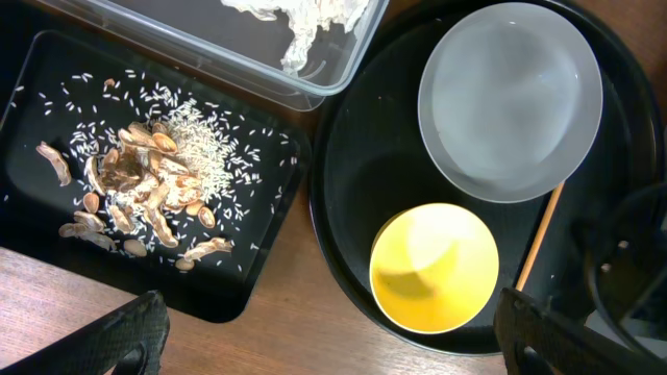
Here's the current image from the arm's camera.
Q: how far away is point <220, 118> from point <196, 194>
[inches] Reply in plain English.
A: It's about 2.9 inches.
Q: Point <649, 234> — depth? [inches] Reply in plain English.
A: 9.3 inches or so.
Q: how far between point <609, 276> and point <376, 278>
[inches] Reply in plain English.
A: About 7.2 inches, straight-line.
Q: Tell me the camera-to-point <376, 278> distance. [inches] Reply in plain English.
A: Looks like 12.8 inches.
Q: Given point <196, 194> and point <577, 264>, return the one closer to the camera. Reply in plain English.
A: Pretty sure it's point <196, 194>.
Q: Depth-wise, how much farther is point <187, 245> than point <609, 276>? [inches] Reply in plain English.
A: Approximately 2.6 inches.
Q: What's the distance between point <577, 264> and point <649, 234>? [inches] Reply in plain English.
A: 5.9 inches or so.
